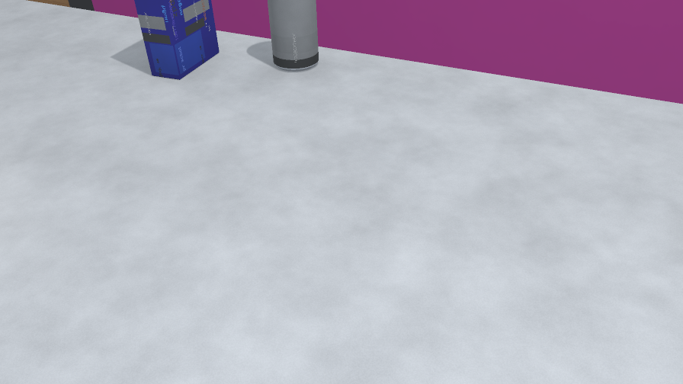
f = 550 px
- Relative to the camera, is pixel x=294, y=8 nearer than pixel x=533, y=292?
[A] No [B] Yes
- [A]
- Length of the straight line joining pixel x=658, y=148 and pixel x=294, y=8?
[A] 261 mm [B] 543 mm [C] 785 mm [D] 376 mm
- [D]
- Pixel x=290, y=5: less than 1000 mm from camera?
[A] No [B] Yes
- [B]
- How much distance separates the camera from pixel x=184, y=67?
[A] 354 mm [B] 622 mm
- [B]
